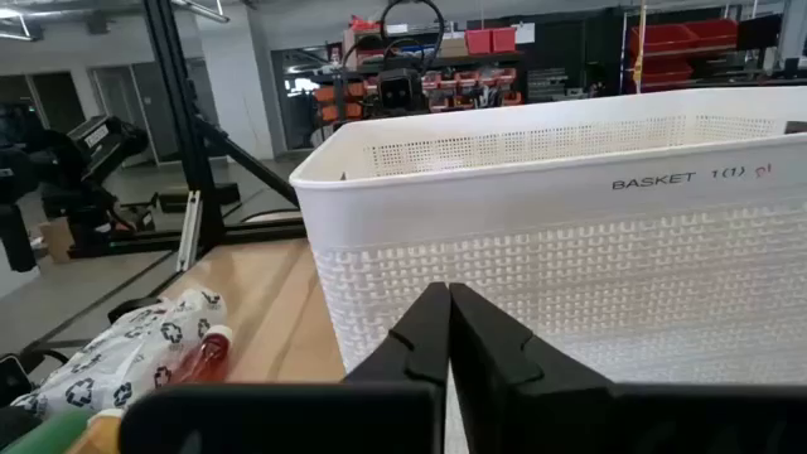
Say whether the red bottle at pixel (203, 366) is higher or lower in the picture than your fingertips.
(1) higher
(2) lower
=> (2)
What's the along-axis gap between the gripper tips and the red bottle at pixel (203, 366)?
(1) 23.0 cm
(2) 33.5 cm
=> (1)
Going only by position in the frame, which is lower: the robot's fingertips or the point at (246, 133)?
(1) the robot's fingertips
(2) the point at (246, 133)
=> (1)
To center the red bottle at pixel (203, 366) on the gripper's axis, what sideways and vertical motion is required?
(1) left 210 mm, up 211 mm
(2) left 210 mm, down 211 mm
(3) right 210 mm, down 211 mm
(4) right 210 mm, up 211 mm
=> (2)
